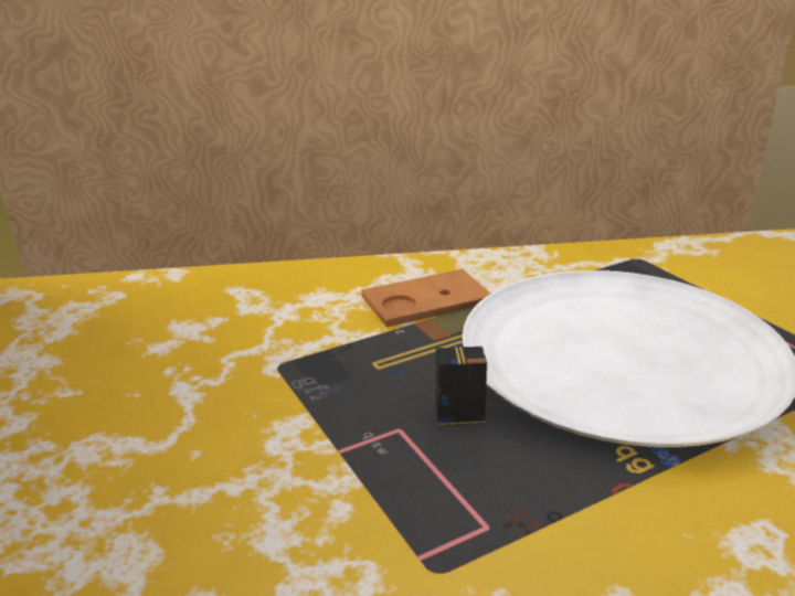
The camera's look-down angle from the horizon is 28°.
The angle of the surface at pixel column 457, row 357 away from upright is 89°.
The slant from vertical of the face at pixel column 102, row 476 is 90°.
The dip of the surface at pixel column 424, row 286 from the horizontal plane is 0°.
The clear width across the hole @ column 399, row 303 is 1.3in.
